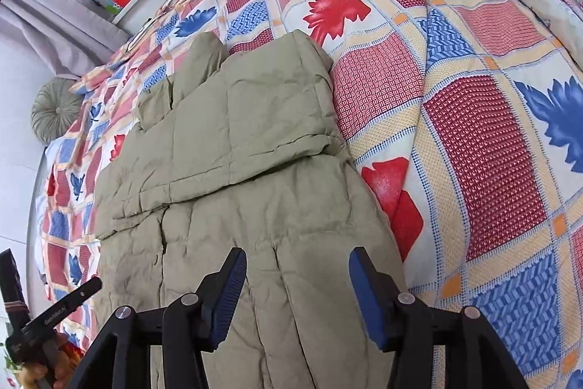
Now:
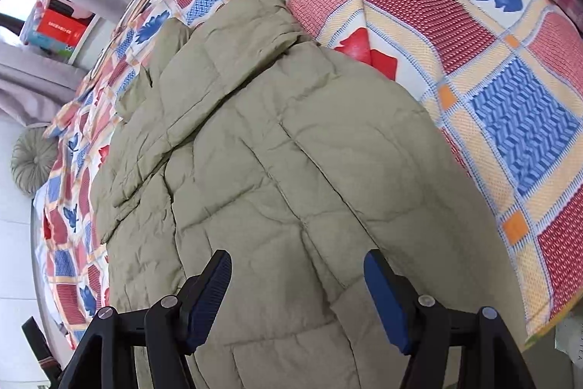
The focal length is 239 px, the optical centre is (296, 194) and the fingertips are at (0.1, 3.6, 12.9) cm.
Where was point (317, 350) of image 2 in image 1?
out of view
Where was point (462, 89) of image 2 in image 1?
[472, 282]
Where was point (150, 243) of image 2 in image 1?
[138, 279]
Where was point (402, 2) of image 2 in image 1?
[464, 131]
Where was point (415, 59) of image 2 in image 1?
[439, 232]
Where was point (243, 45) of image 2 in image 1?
[265, 123]
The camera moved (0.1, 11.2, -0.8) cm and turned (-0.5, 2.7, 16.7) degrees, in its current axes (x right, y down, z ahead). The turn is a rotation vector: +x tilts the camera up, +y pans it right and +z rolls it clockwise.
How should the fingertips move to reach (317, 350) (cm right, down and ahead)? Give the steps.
In image 1: out of view, so can't triangulate
Depth ≈ 14.1 cm
Right of the camera ≈ 1.5 cm
Down from the camera ≈ 11.0 cm
From the fingertips = (right, down, depth) - fingertips = (1.5, 11.0, 14.1) - (0.1, 3.6, 12.9) = (1.4, 7.4, 1.2) cm
Between the fingers? no
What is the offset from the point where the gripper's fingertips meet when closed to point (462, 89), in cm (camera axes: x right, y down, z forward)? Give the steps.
In image 1: (472, 282)
Lens distortion: too large to triangulate
Depth ≈ 14.9 cm
Right of the camera ≈ 13.8 cm
Down from the camera ≈ -8.8 cm
From the fingertips = (right, down, depth) - fingertips = (13.8, -8.8, 14.9) - (0.1, 3.6, 12.9) = (13.7, -12.4, 2.0) cm
Between the fingers? no
